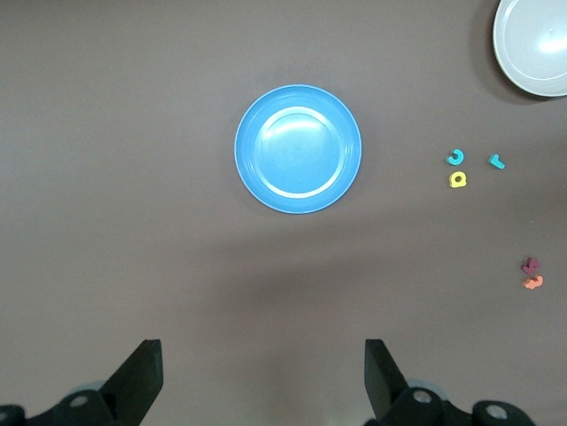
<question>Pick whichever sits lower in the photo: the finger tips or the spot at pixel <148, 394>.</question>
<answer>The spot at pixel <148, 394> is lower in the photo.</answer>
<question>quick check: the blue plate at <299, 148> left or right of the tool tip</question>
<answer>The answer is right.</answer>
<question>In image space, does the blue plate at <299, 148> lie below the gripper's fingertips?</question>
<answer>No.</answer>
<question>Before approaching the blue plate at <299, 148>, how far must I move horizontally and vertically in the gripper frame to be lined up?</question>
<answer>It's 0.030m to the right and 0.137m up in the gripper's frame.</answer>
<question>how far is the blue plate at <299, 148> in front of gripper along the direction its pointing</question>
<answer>About 0.401m, forward only.</answer>
